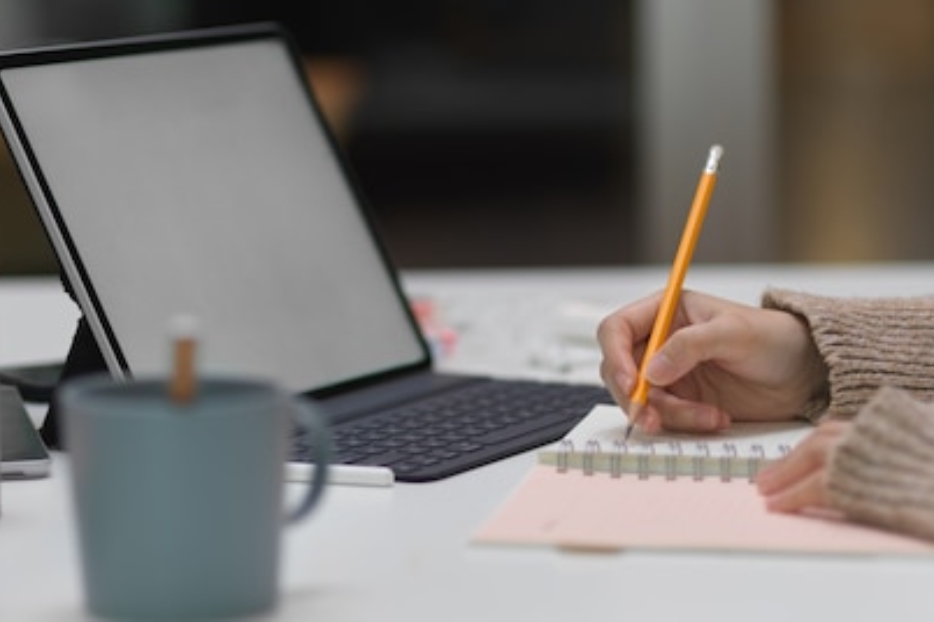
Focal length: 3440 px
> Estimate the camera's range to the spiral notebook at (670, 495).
60.7 inches
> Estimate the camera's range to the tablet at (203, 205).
70.8 inches
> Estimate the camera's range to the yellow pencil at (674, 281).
66.7 inches
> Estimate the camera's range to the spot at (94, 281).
66.7 inches
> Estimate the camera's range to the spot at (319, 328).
72.7 inches
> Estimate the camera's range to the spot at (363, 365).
73.5 inches
